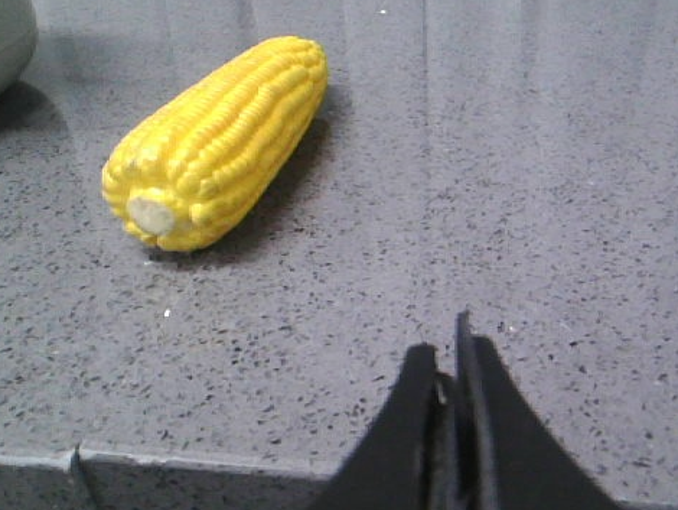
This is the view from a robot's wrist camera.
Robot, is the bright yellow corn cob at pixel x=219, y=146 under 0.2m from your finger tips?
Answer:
yes
